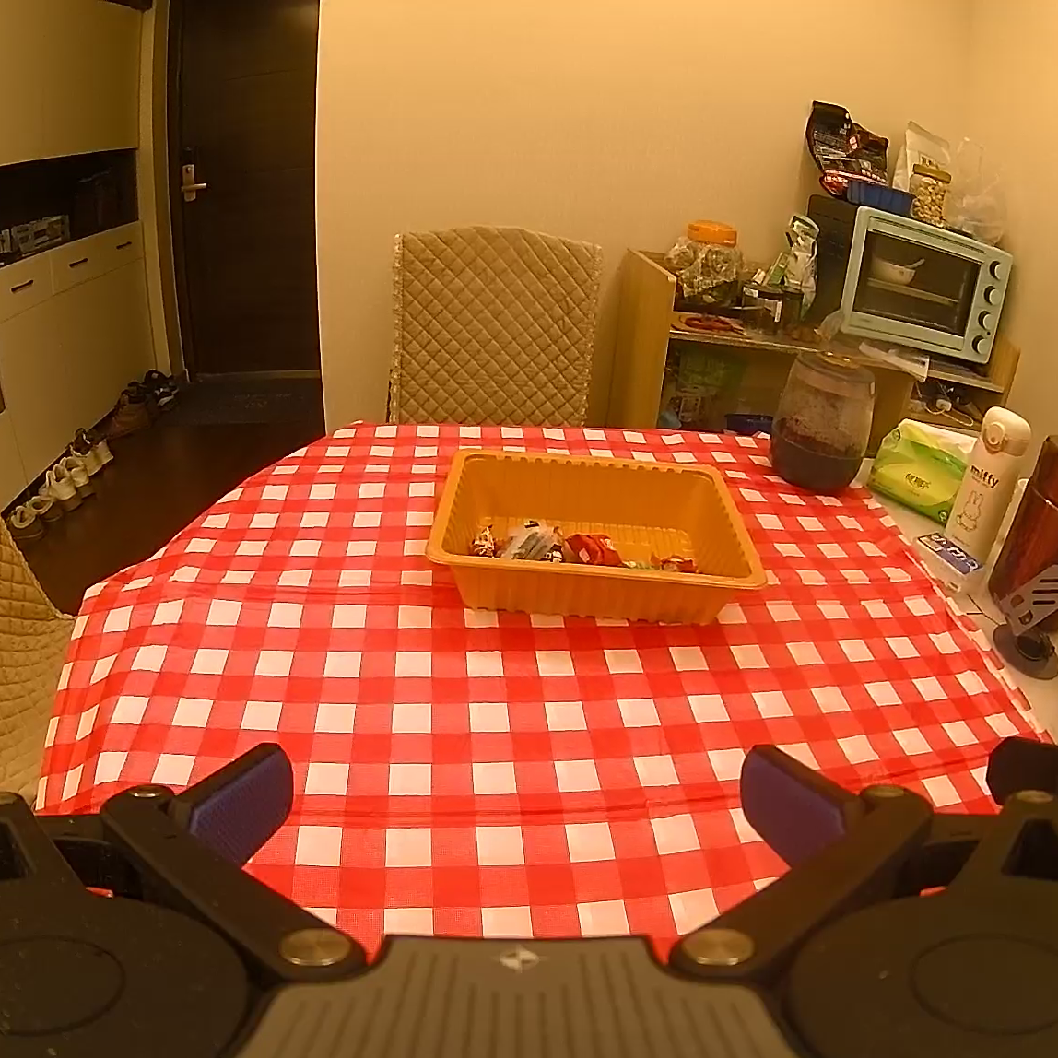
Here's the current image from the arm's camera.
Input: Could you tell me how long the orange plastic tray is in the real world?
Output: That's around 27.7 centimetres.
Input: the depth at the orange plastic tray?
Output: The depth is 70.3 centimetres.
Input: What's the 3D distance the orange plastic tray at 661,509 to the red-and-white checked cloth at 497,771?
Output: My estimate is 36.5 centimetres.
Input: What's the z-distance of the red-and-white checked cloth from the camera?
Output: Maybe 44.6 centimetres.
